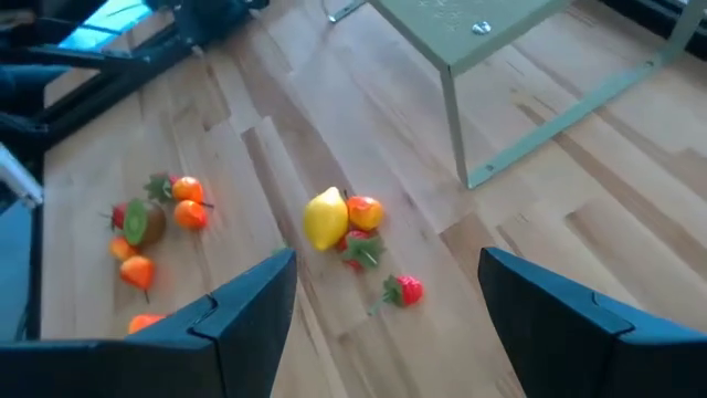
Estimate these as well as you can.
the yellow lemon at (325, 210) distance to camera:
32.2 centimeters.
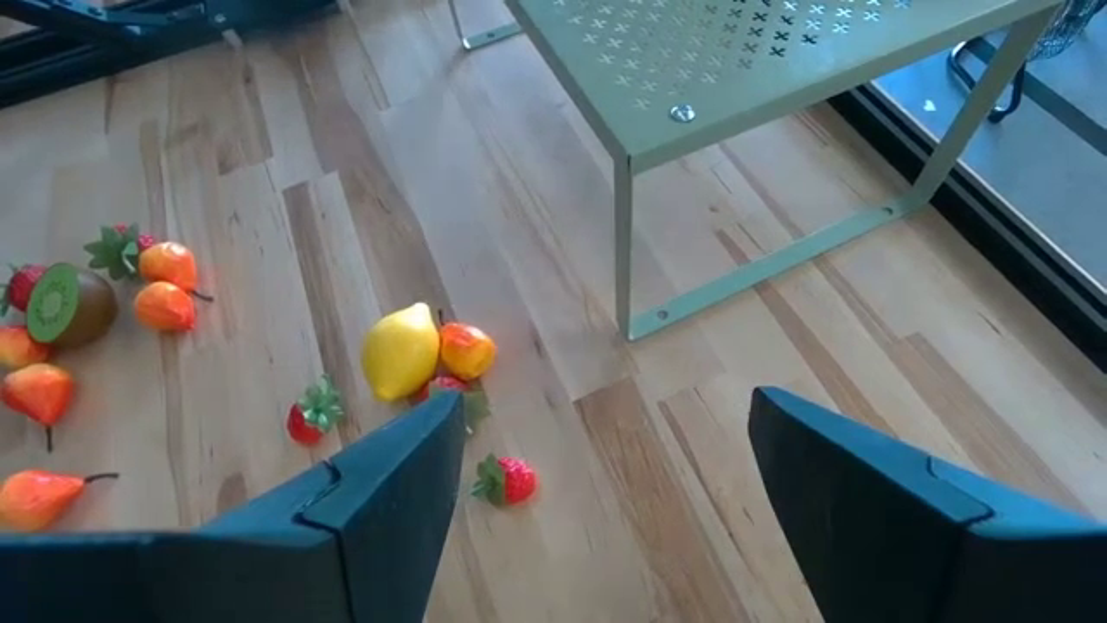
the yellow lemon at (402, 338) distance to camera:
31.4 centimeters.
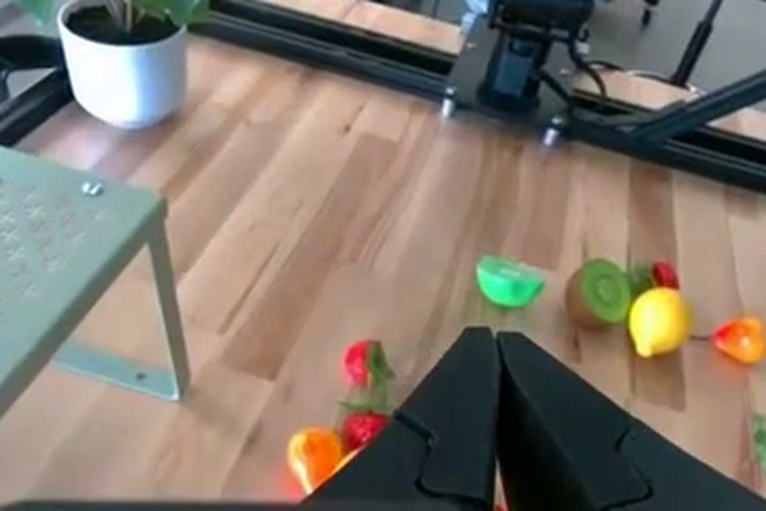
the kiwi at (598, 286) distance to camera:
49.2 centimeters.
